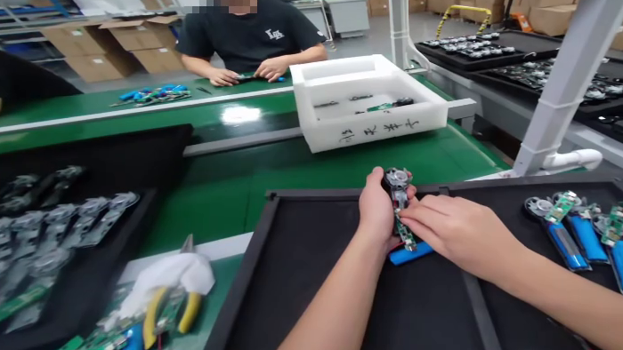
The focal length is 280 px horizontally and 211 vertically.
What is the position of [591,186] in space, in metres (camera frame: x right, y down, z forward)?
(0.434, 0.037, 0.356)

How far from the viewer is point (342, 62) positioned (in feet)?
2.920

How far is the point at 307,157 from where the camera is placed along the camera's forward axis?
678 millimetres

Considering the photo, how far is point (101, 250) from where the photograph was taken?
549 millimetres

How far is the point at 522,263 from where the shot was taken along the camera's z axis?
253 millimetres

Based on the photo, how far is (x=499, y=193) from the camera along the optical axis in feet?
1.299

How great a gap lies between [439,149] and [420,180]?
0.122m

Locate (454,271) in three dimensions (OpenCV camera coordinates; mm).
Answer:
(167, 151, 331)

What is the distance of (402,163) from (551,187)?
0.296 m

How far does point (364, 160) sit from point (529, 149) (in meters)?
0.341

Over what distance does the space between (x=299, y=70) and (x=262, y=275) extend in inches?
29.35

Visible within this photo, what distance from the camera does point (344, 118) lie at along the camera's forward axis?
22.41 inches

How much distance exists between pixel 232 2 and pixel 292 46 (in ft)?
0.899

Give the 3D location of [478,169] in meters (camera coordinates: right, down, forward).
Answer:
(0.336, -0.005, 0.515)

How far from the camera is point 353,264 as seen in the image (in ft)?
1.084

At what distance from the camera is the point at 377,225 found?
35.1cm

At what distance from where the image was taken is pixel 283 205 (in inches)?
18.93
